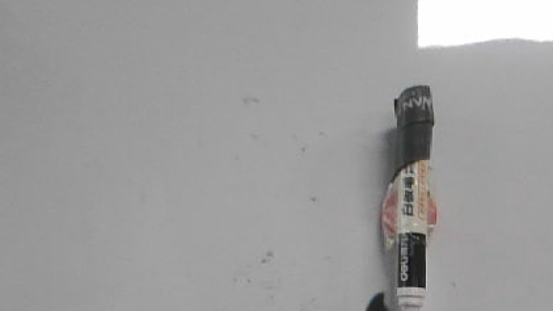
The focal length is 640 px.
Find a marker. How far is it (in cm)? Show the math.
Pixel: (413, 108)
Edges: (396, 218), (433, 218)
Size in pixels = 433 - 396 = 37 px
Real size ≈ 2.0 cm
Distance from the camera = focal length × real size / size in pixels = 640 × 2.0 / 37 = 34.6 cm
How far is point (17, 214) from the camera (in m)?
0.354
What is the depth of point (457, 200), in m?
0.357
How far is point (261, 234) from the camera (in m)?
0.351
